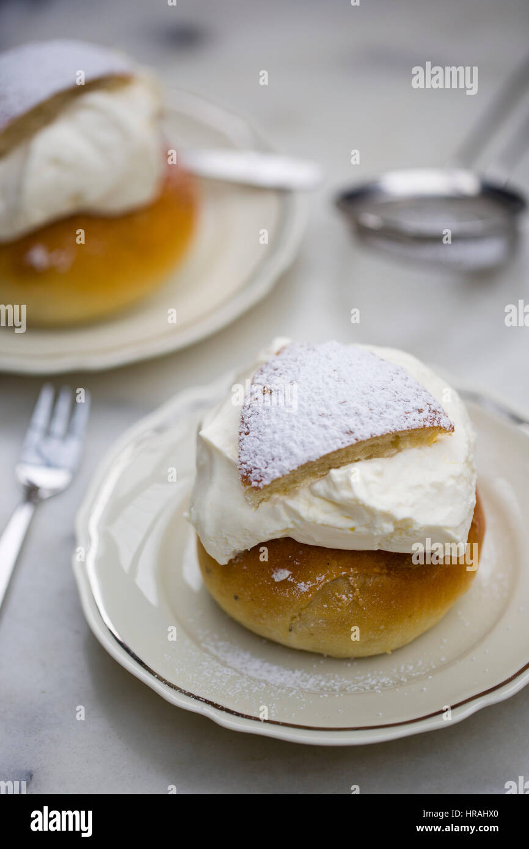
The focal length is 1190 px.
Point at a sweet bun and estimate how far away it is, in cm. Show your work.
Pixel: (335, 593)
Edges: (211, 593), (465, 591)
Apparent size = √((465 − 211)² + (593 − 591)²) = 254 px
True size ≈ 8.0 cm
Depth = focal length × true size ÷ apparent size = 1190 × 8.0 ÷ 254 = 37.5 cm
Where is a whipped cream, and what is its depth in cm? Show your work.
Pixel: (345, 491)
Edges: (192, 499), (474, 474)
Apparent size = √((474 − 192)² + (499 − 474)²) = 283 px
True size ≈ 8.7 cm
Depth = focal length × true size ÷ apparent size = 1190 × 8.7 ÷ 283 = 36.6 cm
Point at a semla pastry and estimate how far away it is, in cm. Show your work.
Pixel: (337, 498)
Edges: (332, 342), (342, 655)
Apparent size = √((342 − 332)² + (655 − 342)²) = 313 px
True size ≈ 9.8 cm
Depth = focal length × true size ÷ apparent size = 1190 × 9.8 ÷ 313 = 37.3 cm
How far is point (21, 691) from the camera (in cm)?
40.8
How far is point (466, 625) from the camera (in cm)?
39.0
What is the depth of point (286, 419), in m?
0.37
